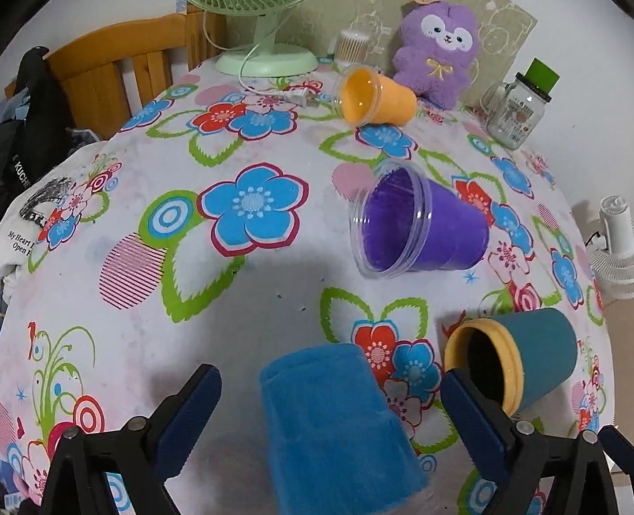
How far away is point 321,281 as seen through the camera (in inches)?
7.04

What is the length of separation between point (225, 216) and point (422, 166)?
0.208m

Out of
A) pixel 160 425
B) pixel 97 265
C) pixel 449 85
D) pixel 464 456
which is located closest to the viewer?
pixel 160 425

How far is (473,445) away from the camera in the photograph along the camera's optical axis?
6.6 cm

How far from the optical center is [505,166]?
1.078ft

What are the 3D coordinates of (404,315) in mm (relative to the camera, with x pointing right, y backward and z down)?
(59, -174, 38)

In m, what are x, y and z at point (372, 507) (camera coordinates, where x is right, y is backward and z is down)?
(0.017, -0.059, 0.081)

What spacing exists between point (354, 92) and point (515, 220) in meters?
0.244

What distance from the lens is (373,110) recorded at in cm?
24.7

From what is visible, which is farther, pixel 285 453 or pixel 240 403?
pixel 240 403

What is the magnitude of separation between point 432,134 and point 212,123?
27.6cm

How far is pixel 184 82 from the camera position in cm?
32.0

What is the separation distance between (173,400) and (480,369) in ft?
0.597

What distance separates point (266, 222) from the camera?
197 millimetres

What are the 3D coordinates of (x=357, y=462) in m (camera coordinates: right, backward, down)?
(0.013, -0.073, 0.070)

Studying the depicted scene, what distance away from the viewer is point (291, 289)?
173 mm

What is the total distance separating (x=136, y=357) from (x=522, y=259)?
34.8cm

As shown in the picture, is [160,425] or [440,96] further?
[440,96]

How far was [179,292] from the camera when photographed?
0.160 m

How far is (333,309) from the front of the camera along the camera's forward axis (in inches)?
6.67

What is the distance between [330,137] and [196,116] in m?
0.159

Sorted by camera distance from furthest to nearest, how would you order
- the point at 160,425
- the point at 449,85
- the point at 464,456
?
the point at 449,85 → the point at 464,456 → the point at 160,425

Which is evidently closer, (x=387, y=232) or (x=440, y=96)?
(x=387, y=232)
